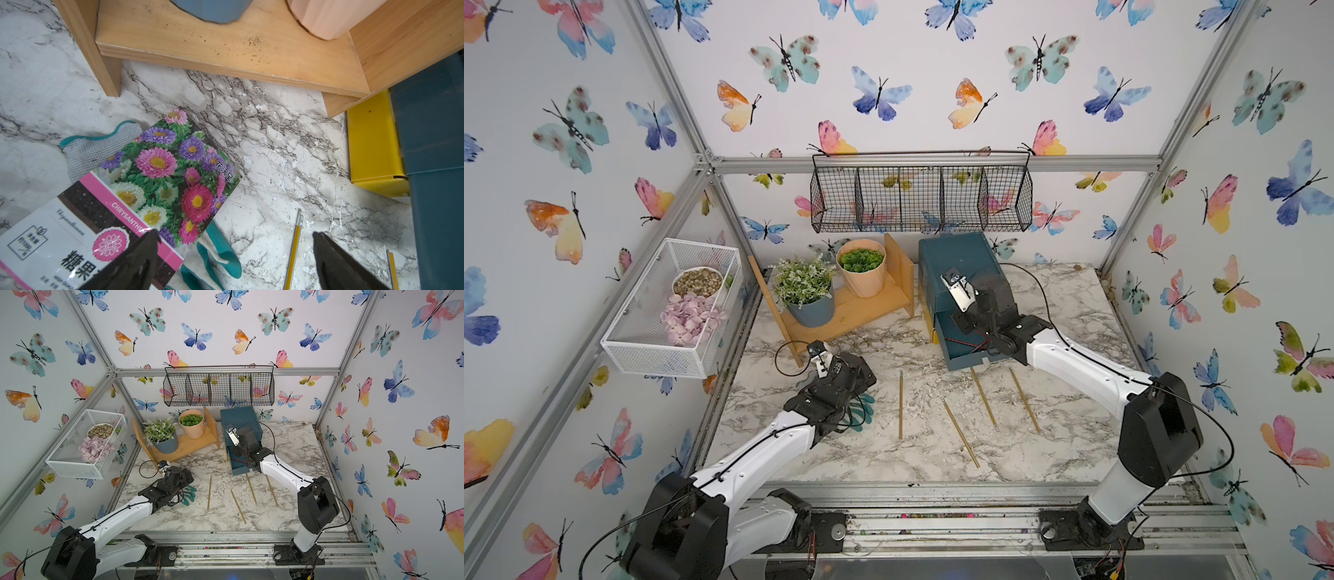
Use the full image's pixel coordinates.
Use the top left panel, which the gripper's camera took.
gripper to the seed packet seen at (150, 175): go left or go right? left
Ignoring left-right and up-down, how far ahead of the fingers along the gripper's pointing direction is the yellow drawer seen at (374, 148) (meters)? 0.170 meters
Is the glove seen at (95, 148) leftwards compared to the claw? yes
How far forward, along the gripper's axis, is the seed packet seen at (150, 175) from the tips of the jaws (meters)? 0.067 meters
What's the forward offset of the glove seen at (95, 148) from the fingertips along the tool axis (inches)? 2.7 inches
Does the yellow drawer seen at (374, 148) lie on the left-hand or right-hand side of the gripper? right
